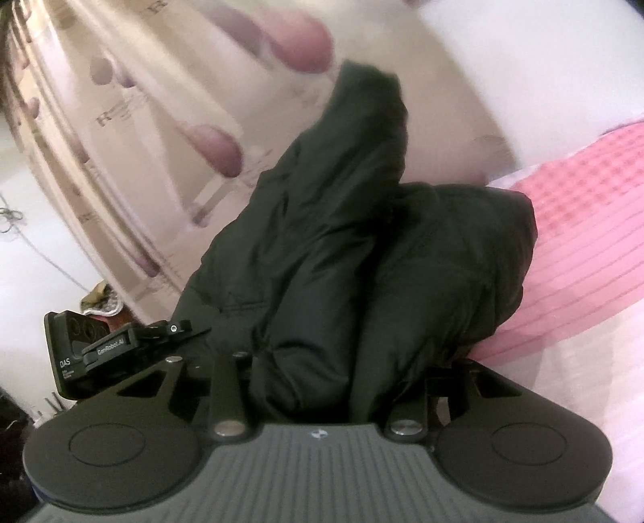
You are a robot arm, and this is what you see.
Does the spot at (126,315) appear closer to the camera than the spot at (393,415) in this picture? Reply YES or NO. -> NO
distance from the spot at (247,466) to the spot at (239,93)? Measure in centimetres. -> about 50.4 cm
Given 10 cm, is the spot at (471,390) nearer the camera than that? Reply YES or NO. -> YES
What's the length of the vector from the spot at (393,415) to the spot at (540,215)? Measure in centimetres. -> about 32.3 cm
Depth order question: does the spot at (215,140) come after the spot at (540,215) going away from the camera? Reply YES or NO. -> YES
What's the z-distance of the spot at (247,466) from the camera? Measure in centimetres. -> about 4.5 cm
